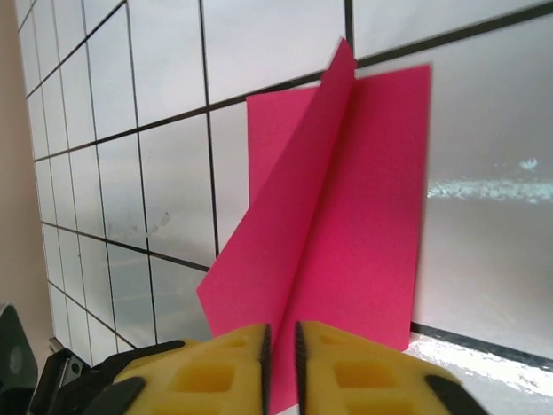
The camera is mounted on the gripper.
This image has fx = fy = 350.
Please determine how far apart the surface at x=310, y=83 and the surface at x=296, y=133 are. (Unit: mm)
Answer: Roughly 35 mm
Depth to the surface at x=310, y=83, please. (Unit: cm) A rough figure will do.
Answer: Roughly 15 cm
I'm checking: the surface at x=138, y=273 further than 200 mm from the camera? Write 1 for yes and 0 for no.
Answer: 1
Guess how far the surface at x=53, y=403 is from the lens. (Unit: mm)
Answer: Roughly 162 mm
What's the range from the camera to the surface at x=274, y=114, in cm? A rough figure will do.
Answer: Roughly 17 cm
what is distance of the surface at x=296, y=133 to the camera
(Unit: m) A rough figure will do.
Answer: Roughly 0.13 m
